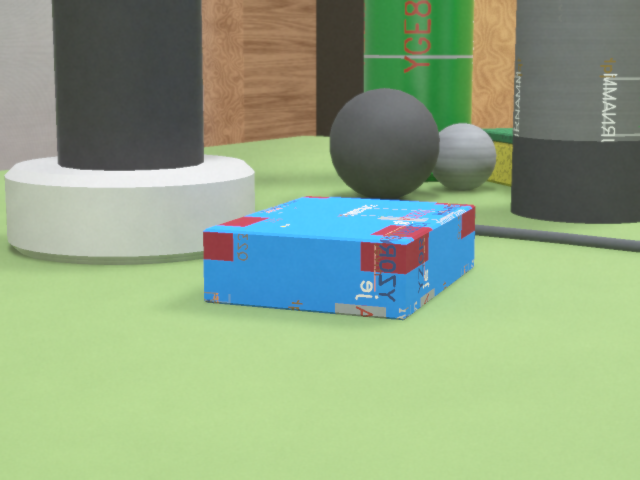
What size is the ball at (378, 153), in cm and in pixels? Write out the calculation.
Physical span ≈ 6.0 cm
Opposite edges: (359, 193), (408, 95)
Apparent span = √((408 - 359)² + (193 - 95)²) = 110 px
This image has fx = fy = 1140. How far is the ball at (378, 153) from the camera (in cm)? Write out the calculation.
Distance from the camera = focal length · physical span / apparent span = 1140 · 6.0 / 110 = 62.2 cm
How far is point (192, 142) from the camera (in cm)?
47.4
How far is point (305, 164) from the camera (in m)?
0.827
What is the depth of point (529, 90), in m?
0.560
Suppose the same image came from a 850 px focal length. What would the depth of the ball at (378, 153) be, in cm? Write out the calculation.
Distance from the camera = focal length · physical span / apparent span = 850 · 6.0 / 110 = 46.4 cm
